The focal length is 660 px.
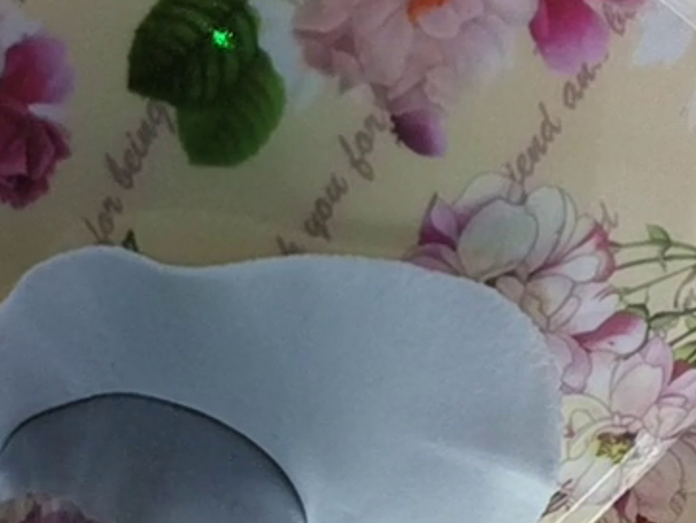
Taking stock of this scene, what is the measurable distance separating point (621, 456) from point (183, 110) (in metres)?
0.090

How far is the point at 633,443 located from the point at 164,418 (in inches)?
3.03

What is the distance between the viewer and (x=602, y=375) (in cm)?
9.7

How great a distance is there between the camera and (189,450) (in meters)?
0.088

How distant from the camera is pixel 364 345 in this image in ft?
0.288

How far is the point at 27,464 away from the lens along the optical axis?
0.085m

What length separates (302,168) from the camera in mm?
84

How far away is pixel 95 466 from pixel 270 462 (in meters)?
0.026

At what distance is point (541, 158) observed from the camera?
83mm

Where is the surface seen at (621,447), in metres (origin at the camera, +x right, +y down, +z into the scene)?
(0.047, 0.031, 0.104)

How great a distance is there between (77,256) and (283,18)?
0.041m

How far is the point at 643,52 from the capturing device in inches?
3.02

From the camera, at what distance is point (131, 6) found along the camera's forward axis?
2.94 inches

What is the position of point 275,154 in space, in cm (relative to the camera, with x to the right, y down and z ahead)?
(-0.9, -1.3, 8.3)
